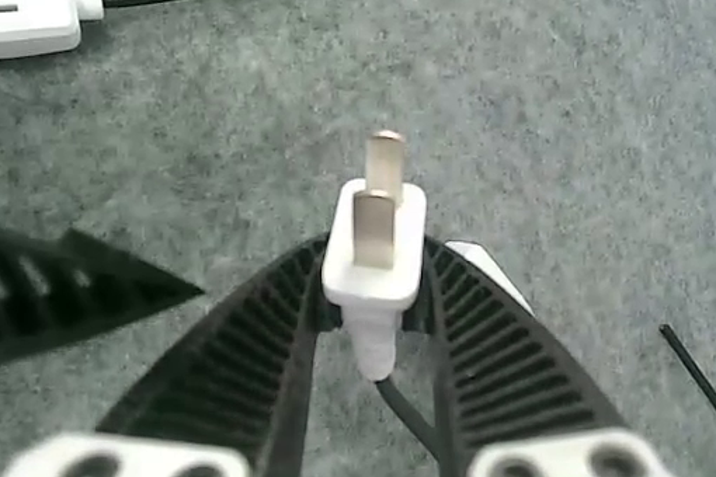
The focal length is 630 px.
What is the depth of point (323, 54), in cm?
24.0
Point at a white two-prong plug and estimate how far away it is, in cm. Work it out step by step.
Location: (371, 225)
Edge pixels: (328, 245), (421, 264)
Size in pixels = √((421 − 328)² + (264 − 245)²) = 95 px
Physical size ≈ 1.7 cm
Distance from the camera = focal length × physical size ÷ size in pixels = 630 × 1.7 ÷ 95 = 11.3 cm
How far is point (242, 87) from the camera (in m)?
0.224
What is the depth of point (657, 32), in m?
0.325
